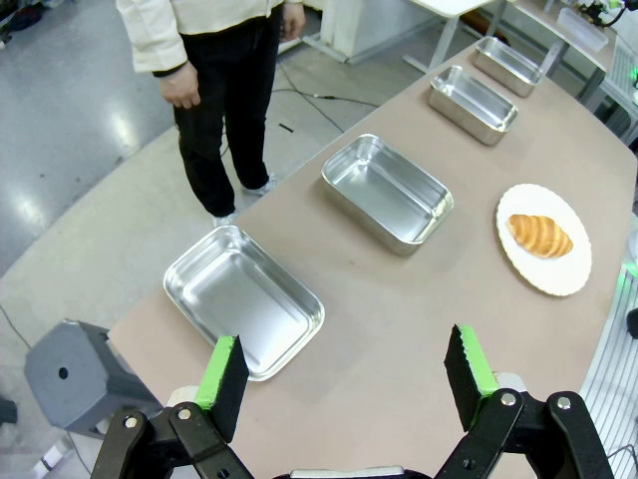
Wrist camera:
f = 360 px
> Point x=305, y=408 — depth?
It's roughly 0.43 m from the lens.
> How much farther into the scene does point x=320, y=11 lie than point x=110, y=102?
0.59 m.
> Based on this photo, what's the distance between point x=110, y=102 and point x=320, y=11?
About 1.68 m apart.
